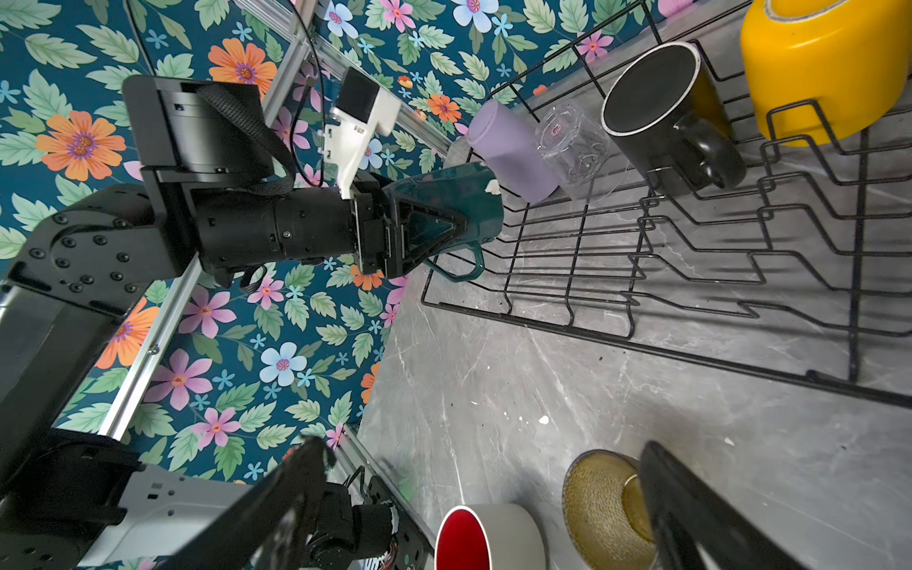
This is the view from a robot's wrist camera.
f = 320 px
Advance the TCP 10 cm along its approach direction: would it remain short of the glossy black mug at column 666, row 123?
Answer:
Yes
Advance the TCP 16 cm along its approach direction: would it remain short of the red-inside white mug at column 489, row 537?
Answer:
No
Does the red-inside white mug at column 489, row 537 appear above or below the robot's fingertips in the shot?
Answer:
Below
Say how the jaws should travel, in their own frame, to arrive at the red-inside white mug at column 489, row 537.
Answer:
1.3 cm right, then 23.8 cm down, then 9.4 cm forward
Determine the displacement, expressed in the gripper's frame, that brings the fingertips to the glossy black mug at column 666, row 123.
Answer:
14.8 cm right, then 7.4 cm up, then 20.5 cm forward
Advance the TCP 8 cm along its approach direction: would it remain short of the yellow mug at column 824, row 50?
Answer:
Yes
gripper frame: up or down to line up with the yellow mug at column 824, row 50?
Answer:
Up
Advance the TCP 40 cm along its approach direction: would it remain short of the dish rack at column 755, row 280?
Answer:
No
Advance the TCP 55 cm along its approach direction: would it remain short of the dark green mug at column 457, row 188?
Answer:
No
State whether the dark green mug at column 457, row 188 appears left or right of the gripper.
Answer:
Left
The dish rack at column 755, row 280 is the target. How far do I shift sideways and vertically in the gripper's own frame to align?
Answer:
23.6 cm right, then 3.7 cm down
